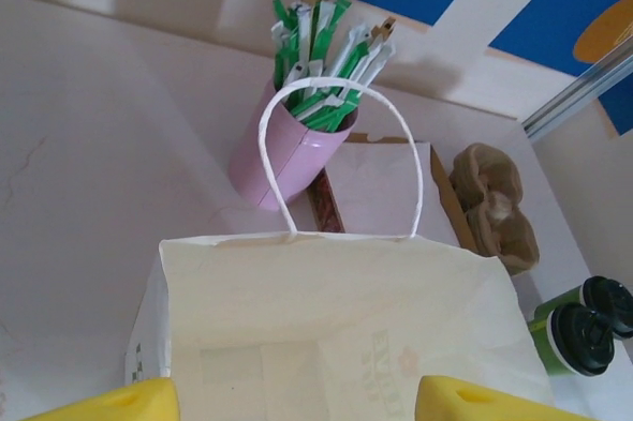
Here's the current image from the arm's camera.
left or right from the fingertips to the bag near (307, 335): right
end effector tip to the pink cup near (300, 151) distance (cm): 37.4
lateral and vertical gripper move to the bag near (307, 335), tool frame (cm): right 1.5 / down 21.5
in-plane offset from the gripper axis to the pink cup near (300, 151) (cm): right 0.7 / down 3.5
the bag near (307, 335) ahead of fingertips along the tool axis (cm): 29.5
